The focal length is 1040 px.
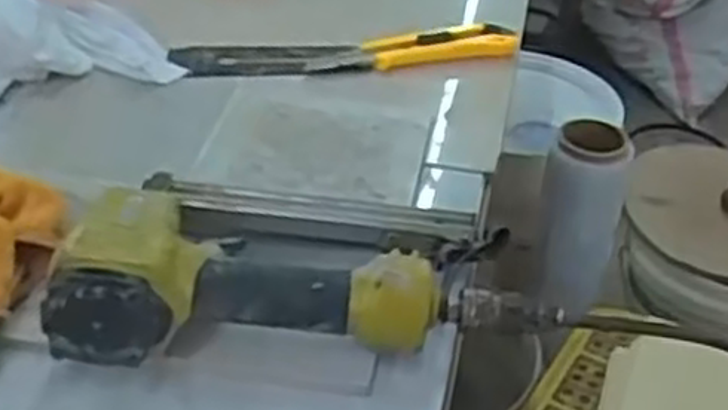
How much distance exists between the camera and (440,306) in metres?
0.571

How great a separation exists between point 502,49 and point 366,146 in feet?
0.680

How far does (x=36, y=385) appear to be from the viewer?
22.23 inches

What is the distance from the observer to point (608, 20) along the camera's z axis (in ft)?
7.356

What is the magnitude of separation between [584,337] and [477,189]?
486 mm

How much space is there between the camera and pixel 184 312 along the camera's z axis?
0.542m

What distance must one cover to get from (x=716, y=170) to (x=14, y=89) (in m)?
1.011

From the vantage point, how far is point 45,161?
736 mm

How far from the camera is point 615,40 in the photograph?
2.253 metres

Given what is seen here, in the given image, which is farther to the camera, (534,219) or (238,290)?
(534,219)

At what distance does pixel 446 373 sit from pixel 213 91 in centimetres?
33.2

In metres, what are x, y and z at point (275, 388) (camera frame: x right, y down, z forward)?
(-0.046, 0.097, 0.559)

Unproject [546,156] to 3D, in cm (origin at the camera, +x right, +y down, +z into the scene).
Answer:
(23.2, -6.2, 131.2)

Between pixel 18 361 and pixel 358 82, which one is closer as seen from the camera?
pixel 18 361

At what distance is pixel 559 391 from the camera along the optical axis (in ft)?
3.654

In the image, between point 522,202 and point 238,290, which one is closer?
point 238,290

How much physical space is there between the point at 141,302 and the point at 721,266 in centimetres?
97.7

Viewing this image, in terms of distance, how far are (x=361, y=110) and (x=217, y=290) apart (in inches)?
10.95

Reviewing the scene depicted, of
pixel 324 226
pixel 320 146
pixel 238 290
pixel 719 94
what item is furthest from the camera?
pixel 719 94

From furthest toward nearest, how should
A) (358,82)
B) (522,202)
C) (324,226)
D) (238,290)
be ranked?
1. (522,202)
2. (358,82)
3. (324,226)
4. (238,290)

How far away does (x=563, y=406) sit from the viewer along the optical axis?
109.9cm

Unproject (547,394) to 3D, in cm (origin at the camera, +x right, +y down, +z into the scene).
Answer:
(19.8, 20.5, 111.2)

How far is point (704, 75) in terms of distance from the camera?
89.46 inches
